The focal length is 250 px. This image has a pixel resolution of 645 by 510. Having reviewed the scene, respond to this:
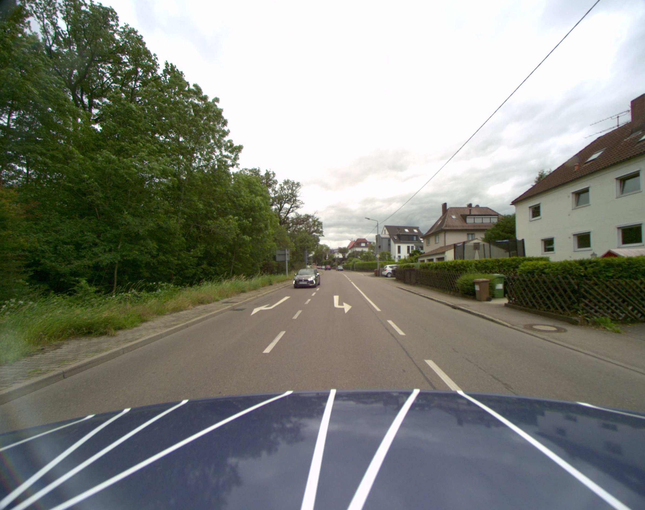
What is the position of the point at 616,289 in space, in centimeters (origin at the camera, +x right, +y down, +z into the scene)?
(724, 86, 569)

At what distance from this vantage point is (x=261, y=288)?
1804 cm

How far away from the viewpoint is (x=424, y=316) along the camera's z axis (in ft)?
26.3

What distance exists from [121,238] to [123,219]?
172cm

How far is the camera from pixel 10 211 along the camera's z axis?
7.37m

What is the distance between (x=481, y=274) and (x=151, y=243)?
1716cm

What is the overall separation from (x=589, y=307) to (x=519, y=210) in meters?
19.1

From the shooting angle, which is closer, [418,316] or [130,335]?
[130,335]

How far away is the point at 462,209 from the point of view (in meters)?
39.5

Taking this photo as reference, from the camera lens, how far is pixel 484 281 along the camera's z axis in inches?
402

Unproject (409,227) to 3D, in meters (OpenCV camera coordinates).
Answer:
(27.62, -8.53, 77.00)

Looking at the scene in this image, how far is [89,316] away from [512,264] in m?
15.7

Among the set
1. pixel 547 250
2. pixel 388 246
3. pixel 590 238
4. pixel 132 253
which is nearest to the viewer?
pixel 132 253

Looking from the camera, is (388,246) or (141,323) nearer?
(141,323)

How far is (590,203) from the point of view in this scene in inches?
583

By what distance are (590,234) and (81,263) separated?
28.5 meters

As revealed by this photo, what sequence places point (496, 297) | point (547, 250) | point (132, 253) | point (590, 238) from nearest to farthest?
point (496, 297) → point (132, 253) → point (590, 238) → point (547, 250)

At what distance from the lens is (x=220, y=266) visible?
903 inches

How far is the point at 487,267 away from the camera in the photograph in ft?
37.4

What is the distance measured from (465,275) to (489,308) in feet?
9.16

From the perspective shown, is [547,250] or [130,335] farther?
[547,250]

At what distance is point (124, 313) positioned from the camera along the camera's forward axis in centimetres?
678

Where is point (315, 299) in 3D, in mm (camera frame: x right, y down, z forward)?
(-321, 2331, 12838)
